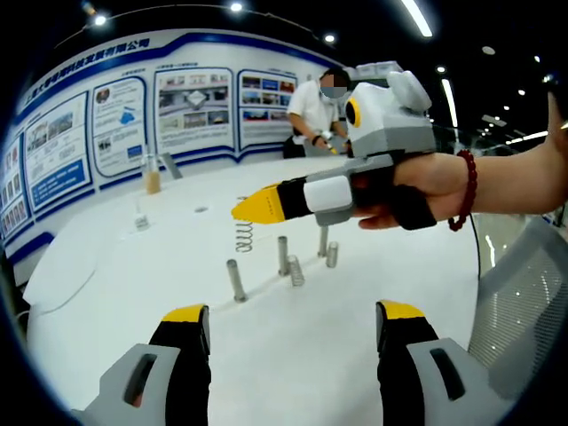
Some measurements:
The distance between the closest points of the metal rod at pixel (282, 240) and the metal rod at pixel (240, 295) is 2 inches.
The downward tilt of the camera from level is 24°.
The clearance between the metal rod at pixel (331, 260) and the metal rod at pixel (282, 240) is 2 inches.
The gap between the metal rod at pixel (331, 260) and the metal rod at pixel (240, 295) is 5 inches.
